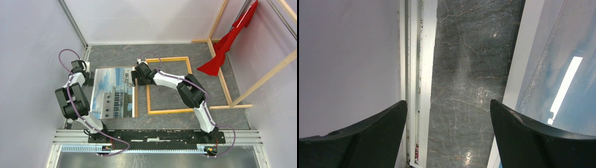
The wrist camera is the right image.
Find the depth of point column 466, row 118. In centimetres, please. 20.0
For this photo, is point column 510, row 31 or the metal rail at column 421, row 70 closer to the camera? point column 510, row 31
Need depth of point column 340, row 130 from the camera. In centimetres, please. 7.8
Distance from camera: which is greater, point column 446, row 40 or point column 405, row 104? point column 446, row 40
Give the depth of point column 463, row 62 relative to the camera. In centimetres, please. 17.4
